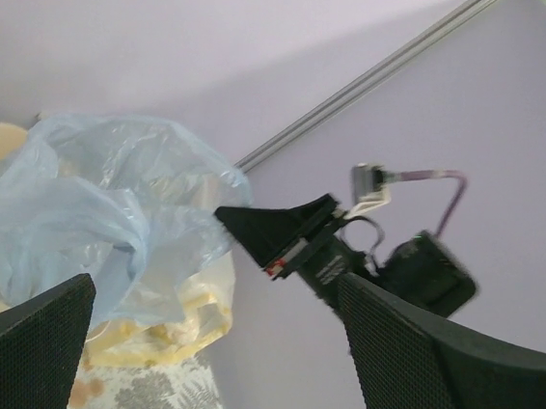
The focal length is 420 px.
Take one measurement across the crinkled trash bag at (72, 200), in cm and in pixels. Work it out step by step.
True span ≈ 19.4 cm
Edges: (6, 158), (189, 276)
Apparent span = √((189 - 6)² + (276 - 158)²) = 218 px
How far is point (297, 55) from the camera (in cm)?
82.9
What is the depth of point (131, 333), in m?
0.656
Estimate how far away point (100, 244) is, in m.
0.317
